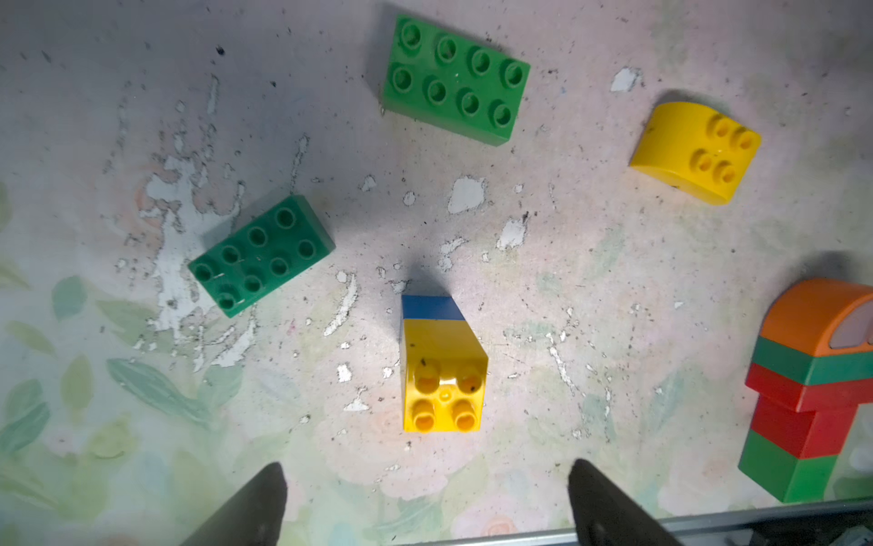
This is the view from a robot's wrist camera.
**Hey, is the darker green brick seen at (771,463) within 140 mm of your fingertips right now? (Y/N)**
N

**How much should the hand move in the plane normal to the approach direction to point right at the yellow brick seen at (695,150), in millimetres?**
140 right, then 77 up

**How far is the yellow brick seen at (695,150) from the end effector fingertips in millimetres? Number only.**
195

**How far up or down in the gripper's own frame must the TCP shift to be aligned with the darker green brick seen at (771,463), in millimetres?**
120 down

